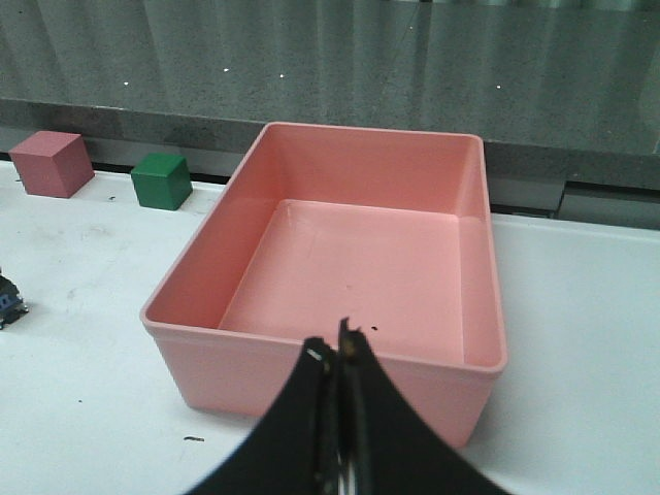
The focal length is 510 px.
- pixel [221, 467] distance from lens: 6.8 cm.
- farther one between pixel [99, 248] and pixel [428, 400]: Pixel [99, 248].
- viewer distance to pixel [528, 134]: 56.7 cm.
- measured distance pixel [83, 86] to pixel [615, 260]: 66.9 cm.
